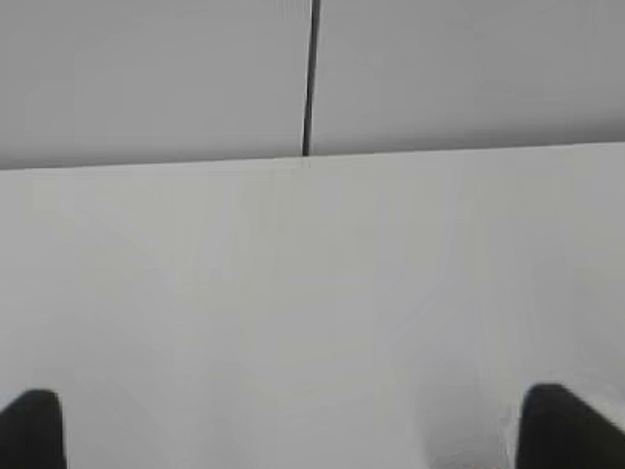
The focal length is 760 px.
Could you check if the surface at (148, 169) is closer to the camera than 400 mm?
no
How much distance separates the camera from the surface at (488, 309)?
~527 mm
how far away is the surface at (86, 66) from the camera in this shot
~576 mm
